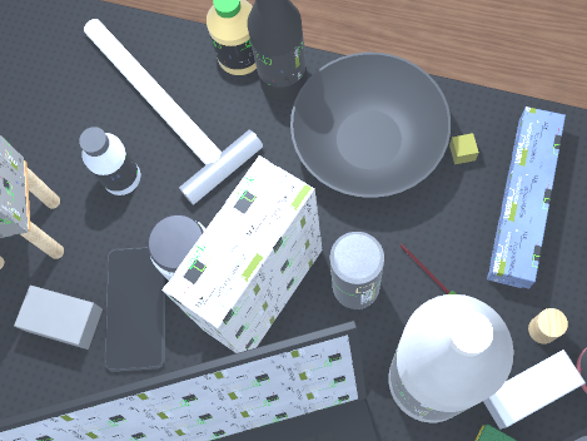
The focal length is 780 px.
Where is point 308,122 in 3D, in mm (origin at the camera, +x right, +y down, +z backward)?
(18, -118, -929)

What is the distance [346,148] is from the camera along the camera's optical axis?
3.083 feet

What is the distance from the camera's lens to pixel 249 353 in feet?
2.145

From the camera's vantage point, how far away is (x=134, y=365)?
0.874 m

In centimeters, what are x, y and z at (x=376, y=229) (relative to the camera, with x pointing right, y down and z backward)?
(9.6, 1.1, -91.1)

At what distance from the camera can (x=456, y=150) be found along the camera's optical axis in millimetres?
907

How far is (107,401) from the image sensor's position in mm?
655

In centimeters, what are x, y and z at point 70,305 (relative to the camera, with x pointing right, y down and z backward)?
(-25.0, 9.4, -87.0)

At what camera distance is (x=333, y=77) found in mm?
935

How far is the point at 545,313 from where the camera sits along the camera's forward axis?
825 mm

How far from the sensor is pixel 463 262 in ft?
2.928

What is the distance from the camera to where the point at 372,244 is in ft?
2.517
